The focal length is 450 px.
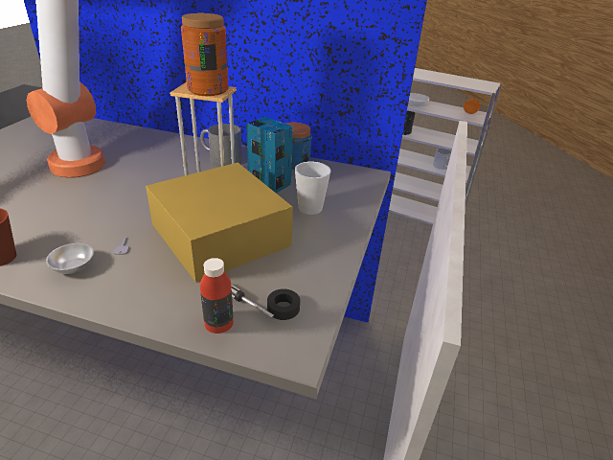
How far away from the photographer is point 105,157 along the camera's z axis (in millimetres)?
1226

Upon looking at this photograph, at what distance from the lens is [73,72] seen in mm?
1007

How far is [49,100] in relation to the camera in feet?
3.332

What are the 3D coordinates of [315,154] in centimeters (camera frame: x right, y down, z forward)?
(2.7, -22.4, 132.7)

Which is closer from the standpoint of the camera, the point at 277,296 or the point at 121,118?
the point at 277,296

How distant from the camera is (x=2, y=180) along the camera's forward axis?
3.604 feet

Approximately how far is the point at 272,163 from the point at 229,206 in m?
0.236

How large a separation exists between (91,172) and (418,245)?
140.8 centimetres

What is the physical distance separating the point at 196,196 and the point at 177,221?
0.092 meters

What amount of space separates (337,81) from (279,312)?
0.703 meters

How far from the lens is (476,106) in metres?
1.904

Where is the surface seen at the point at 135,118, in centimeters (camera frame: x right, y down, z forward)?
(-55.6, -36.3, 145.2)

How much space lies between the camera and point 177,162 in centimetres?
122.4

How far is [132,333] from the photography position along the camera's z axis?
0.726 metres

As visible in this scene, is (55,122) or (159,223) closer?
(159,223)

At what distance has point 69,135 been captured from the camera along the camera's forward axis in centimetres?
109.2

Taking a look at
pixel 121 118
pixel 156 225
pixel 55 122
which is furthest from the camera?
pixel 121 118

